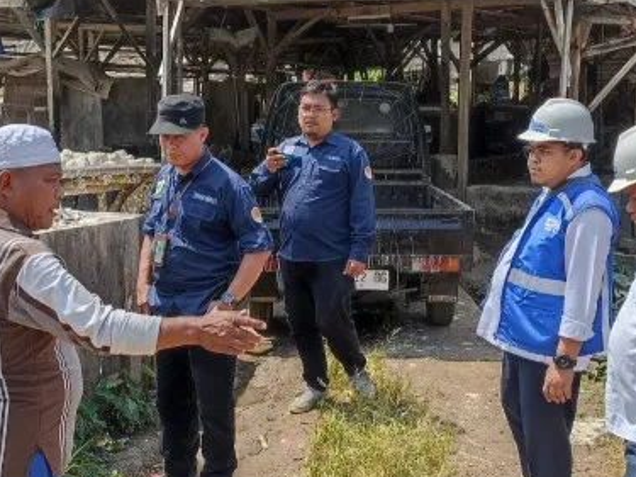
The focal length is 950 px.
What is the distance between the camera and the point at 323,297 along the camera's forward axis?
5.28m

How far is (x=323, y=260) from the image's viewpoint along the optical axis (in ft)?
17.3

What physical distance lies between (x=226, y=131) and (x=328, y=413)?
36.2 feet

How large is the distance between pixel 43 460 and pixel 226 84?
13727 mm

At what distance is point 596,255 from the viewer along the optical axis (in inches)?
132

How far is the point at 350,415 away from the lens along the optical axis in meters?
5.30

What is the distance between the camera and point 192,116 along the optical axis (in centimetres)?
393

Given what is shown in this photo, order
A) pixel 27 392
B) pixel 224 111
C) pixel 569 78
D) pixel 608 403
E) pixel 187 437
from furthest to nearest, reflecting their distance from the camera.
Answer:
pixel 224 111
pixel 569 78
pixel 187 437
pixel 608 403
pixel 27 392

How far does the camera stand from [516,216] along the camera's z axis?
422 inches

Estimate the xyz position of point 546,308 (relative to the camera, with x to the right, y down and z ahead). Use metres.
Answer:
(0.83, 0.25, 3.47)

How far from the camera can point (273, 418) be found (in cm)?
549

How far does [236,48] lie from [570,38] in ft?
20.9

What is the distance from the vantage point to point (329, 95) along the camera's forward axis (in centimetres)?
551

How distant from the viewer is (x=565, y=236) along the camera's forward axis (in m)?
3.43

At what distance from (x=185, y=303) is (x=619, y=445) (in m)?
2.52

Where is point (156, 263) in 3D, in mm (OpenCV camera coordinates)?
(-694, 109, 4113)

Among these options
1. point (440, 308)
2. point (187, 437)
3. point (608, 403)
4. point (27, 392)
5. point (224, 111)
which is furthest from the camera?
point (224, 111)

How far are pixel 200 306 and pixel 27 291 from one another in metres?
1.74

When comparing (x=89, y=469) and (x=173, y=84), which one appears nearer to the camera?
(x=89, y=469)

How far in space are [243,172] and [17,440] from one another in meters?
9.78

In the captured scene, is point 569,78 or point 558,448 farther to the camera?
point 569,78

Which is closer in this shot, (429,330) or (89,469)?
(89,469)

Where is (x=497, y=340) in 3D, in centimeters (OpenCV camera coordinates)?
(68, 38, 361)
